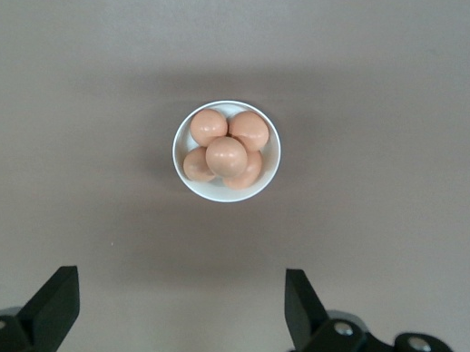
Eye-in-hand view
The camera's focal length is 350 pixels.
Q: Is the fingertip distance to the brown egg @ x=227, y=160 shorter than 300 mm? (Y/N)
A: Y.
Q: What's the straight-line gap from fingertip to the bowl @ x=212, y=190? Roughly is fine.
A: About 251 mm.
